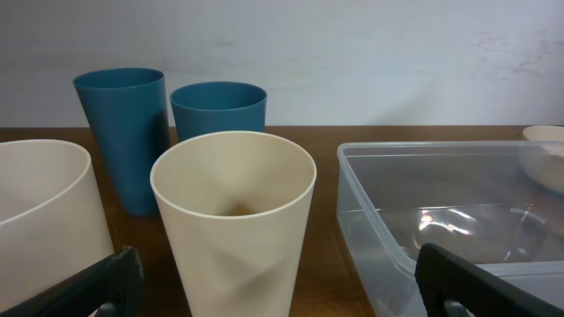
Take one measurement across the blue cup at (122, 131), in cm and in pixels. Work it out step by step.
Real span ≈ 18.0 cm
Edge pixels: (117, 68), (129, 212)
Span in pixels = √((129 - 117)² + (212 - 68)²) = 144 px
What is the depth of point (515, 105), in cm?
70.1
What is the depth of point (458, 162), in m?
0.364
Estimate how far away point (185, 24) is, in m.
0.532
